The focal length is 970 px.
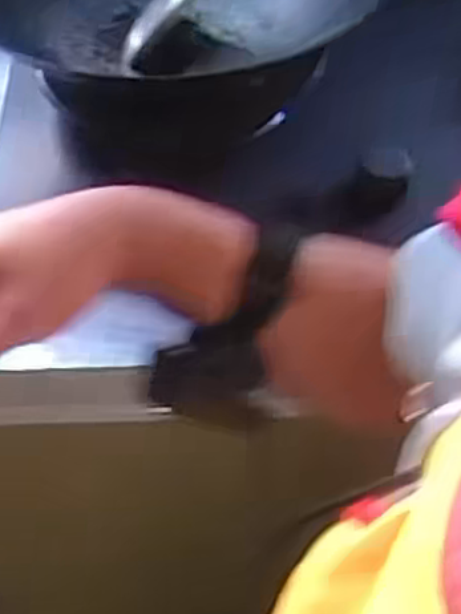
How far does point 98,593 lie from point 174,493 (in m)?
0.157

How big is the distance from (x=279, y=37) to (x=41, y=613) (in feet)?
2.354

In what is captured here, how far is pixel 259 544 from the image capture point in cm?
112.0

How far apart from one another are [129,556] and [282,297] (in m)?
0.733

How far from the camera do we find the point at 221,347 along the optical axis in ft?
1.525

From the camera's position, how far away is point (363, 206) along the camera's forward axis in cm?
74.8

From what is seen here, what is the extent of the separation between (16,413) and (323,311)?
34.7 cm

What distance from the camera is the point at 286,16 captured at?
2.539 feet

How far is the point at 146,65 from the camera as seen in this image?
79.9 cm

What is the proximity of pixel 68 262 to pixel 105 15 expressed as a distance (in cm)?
48.1

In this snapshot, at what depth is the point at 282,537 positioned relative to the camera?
111.6cm

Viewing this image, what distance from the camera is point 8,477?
107.4 cm

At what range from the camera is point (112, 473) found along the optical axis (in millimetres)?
1082

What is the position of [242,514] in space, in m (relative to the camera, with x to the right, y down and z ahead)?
(0.011, 0.228, 1.107)

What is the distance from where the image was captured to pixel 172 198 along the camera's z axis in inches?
17.89

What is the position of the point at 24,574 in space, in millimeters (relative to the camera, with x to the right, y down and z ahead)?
(-236, 304, 1119)

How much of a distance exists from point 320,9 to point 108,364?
32.3 cm

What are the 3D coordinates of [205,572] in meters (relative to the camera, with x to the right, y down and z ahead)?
(-0.031, 0.295, 1.124)
